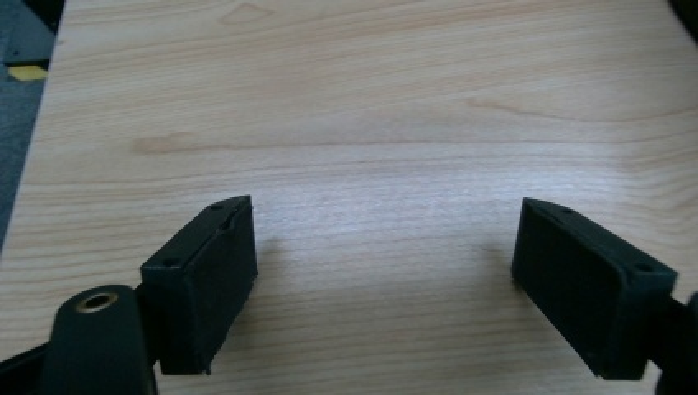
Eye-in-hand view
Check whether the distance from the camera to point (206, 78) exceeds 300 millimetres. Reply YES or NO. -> NO
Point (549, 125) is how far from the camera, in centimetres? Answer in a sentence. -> The camera is separated from point (549, 125) by 12.0 centimetres.
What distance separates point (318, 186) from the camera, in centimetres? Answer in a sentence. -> Along the camera's viewing axis, point (318, 186) is 11.4 centimetres out.
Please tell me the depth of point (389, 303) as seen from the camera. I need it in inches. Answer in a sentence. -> Measured from the camera, point (389, 303) is 3.9 inches away.
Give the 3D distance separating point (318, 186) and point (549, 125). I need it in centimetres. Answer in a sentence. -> The estimated distance from point (549, 125) to point (318, 186) is 8.0 centimetres.
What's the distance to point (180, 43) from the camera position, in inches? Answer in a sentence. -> From the lens, point (180, 43) is about 5.5 inches away.
